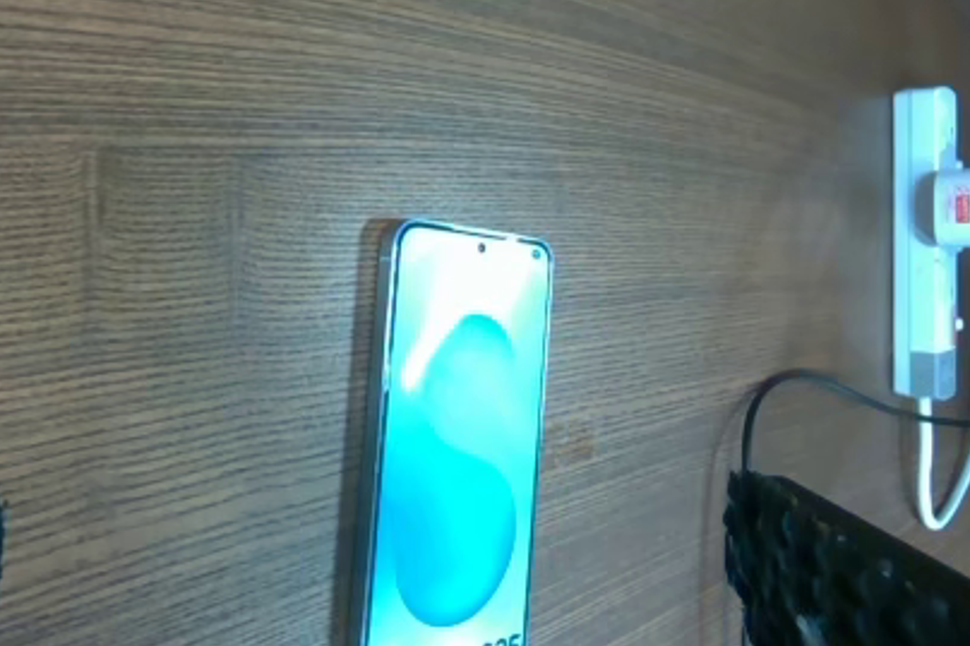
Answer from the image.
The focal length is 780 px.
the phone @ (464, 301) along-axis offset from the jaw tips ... 135 millimetres.
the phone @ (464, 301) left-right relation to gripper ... Right.
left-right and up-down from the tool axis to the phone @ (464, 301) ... Right by 27 millimetres; down by 51 millimetres.
